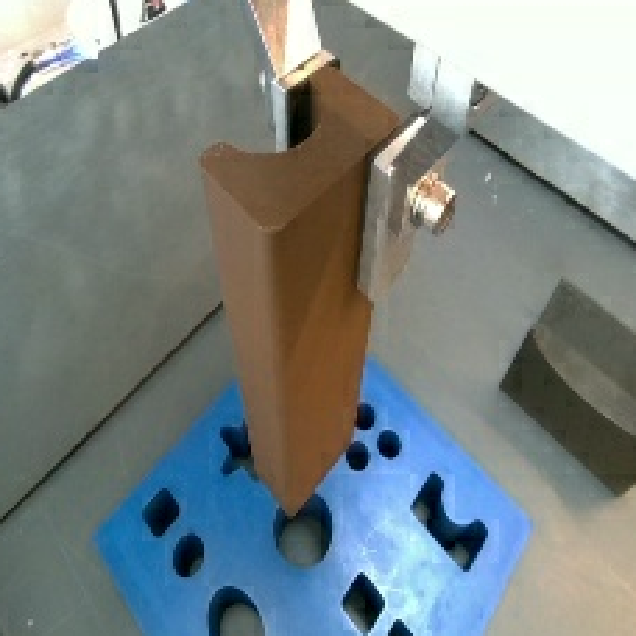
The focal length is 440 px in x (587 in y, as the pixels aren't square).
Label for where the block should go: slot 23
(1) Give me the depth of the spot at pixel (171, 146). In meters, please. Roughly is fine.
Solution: 0.41 metres
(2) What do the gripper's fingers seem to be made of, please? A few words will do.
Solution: Shiny metal
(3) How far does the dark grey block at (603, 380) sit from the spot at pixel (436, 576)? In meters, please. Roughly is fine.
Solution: 0.25 metres
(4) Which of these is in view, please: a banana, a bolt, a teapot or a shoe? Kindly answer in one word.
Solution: Bolt
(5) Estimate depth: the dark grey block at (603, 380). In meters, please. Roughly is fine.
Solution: 0.43 metres
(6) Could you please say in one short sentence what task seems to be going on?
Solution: A gripper seems to be fitting a block into a matching hole in a board.
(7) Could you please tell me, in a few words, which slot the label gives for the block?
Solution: Slot 23
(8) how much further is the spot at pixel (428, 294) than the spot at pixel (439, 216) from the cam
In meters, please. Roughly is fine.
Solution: 0.36 metres
